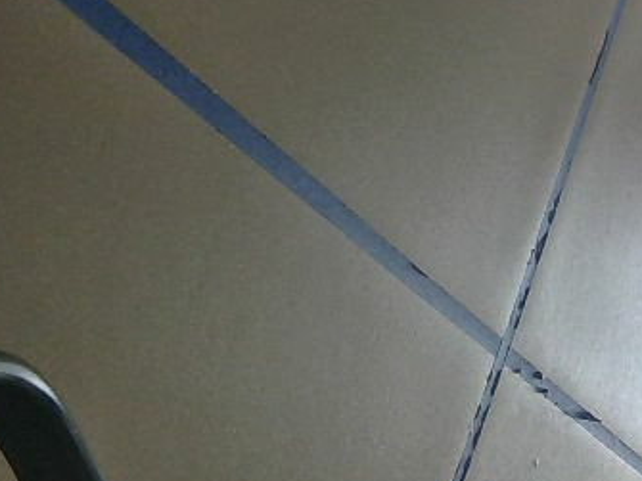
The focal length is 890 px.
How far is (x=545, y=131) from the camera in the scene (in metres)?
0.47

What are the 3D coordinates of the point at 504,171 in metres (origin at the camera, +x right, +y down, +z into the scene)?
(0.092, -0.034, 0.445)

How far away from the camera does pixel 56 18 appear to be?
253 millimetres

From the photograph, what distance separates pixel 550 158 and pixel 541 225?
0.04 metres

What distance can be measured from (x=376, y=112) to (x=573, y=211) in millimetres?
190

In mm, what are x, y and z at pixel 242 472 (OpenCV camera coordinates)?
(-30, 88, 333)

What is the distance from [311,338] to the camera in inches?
13.87

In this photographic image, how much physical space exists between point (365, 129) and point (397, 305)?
0.269 ft

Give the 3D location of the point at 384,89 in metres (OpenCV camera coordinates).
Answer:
(0.026, -0.062, 0.366)

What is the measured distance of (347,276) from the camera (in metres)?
0.36

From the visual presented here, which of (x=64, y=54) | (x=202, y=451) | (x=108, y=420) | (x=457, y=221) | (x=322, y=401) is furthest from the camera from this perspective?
(x=457, y=221)

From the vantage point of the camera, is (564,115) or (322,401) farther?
(564,115)

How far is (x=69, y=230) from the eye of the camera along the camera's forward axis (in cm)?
26.4

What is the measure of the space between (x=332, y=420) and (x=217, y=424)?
0.07m

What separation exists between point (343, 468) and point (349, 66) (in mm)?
169

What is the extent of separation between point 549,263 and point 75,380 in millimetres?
299

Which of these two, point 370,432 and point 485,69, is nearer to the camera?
point 370,432

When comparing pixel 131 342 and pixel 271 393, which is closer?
pixel 131 342

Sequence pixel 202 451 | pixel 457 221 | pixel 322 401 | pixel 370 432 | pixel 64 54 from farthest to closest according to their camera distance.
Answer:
1. pixel 457 221
2. pixel 370 432
3. pixel 322 401
4. pixel 202 451
5. pixel 64 54

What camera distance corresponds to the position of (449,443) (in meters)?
0.44

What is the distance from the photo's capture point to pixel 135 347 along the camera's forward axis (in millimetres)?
288

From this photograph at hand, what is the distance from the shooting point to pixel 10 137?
0.809ft

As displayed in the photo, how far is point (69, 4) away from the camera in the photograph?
0.26 meters
